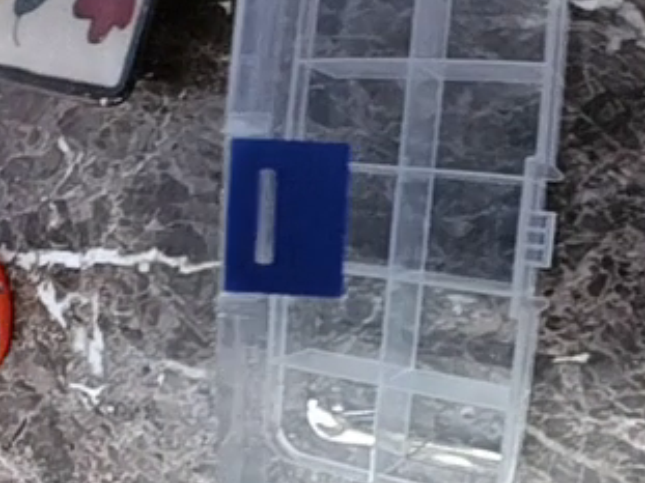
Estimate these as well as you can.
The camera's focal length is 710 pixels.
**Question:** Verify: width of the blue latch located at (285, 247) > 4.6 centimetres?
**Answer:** No.

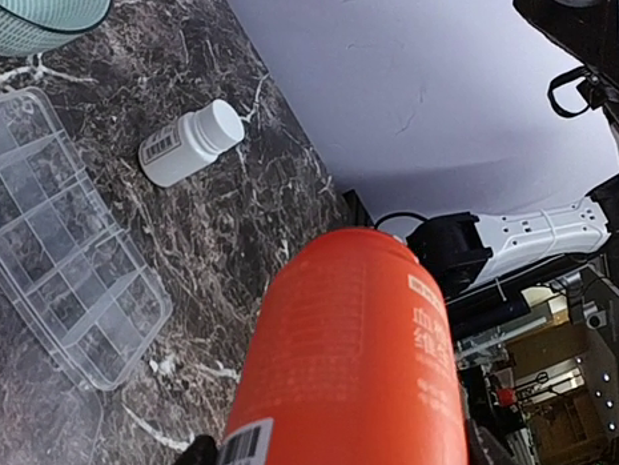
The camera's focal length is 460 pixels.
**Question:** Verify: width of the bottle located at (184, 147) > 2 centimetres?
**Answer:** Yes.

